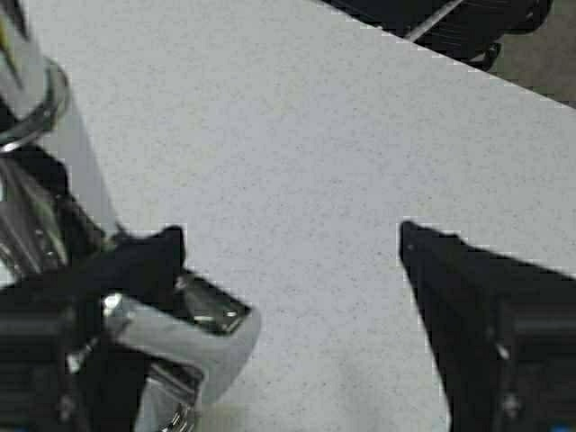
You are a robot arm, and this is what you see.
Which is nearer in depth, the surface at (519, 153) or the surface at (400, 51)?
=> the surface at (519, 153)
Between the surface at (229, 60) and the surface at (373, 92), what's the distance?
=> 144 millimeters
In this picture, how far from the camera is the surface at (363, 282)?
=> 424 millimeters
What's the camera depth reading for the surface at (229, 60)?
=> 566 millimeters
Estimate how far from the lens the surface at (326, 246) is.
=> 441 millimeters
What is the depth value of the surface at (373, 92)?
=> 549 millimeters
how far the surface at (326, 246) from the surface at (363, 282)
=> 40 millimeters
